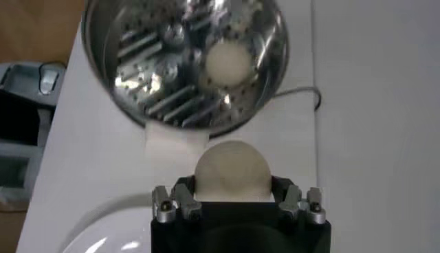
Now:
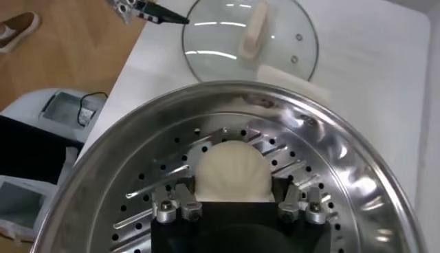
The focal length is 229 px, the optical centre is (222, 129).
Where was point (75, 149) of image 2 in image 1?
[48, 111]
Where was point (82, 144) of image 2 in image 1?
[53, 106]
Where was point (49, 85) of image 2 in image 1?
out of view
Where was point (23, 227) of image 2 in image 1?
[12, 188]
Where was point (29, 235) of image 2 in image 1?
[23, 197]
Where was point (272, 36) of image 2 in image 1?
out of view
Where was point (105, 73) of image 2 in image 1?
[54, 48]
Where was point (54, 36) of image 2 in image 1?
out of view
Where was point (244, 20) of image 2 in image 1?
out of view
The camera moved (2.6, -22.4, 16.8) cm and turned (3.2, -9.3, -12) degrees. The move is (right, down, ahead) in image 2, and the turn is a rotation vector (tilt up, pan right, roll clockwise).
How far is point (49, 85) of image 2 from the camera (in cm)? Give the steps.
Same point in image 1: out of view, so can't triangulate
Estimated depth ≈ 116.0 cm
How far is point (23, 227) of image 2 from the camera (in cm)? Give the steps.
Same point in image 1: (12, 188)
Lens distortion: small
Corrected for the turn = (12, 188) rotated by (-3.2, 9.3, 12) degrees = (63, 157)
Disparity in y = 157 - 227 = -70 px
Pixels from centre = 157 - 129 = 28 px
Depth = (focal length × move down - pixels from centre × move ahead) / disparity = (229 × (-22.4) - 28 × 16.8) / (-70) = (-5129.6 - 470.4) / (-70) = -5600 / (-70) = 80.0 cm
